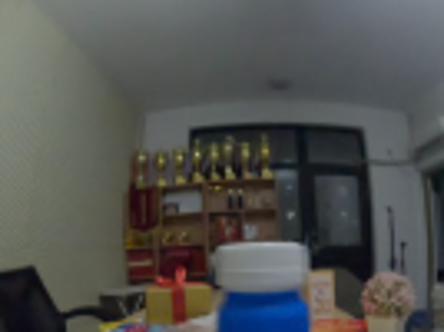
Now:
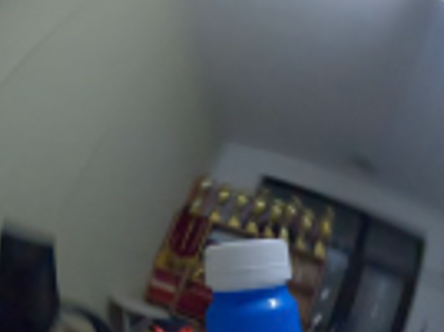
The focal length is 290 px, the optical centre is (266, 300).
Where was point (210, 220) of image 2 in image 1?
[158, 188]
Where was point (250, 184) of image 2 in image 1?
[181, 141]
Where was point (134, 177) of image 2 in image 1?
[76, 179]
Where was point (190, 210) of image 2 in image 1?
[137, 187]
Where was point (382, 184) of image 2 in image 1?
[304, 95]
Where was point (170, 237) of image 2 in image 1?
[128, 217]
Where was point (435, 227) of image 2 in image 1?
[369, 118]
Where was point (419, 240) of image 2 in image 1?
[356, 130]
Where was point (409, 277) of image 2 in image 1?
[359, 169]
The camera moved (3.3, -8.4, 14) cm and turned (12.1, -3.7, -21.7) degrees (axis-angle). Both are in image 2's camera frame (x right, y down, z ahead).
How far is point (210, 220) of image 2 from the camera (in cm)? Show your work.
Same point in image 1: (158, 188)
Lens distortion: too large to triangulate
Depth by eye ≈ 324.8 cm
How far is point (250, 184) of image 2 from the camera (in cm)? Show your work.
Same point in image 1: (181, 141)
Lens distortion: too large to triangulate
Depth by eye ≈ 348.5 cm
